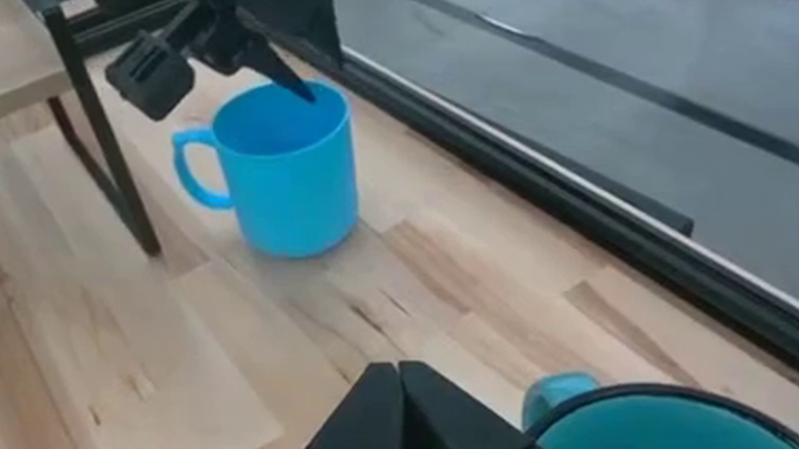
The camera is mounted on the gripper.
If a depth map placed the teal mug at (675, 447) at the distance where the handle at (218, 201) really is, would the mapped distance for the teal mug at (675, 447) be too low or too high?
too high

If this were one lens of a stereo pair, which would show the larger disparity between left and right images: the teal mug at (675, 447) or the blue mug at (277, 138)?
the teal mug

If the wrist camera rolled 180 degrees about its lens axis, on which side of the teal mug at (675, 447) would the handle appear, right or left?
right

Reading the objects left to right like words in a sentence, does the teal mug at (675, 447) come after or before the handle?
after

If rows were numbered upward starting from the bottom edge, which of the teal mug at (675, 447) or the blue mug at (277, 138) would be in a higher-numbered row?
the blue mug

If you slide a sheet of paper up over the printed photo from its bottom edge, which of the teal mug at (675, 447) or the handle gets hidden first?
the teal mug

